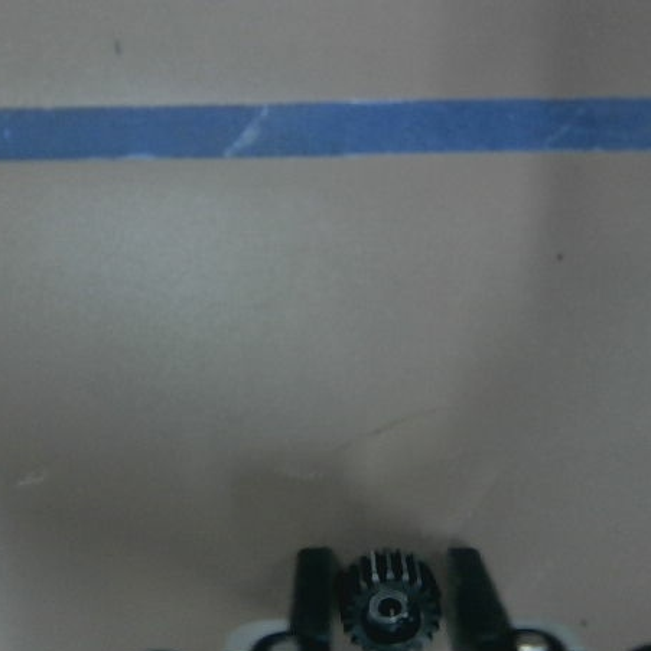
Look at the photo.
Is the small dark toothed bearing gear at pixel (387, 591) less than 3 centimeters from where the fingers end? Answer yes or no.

yes

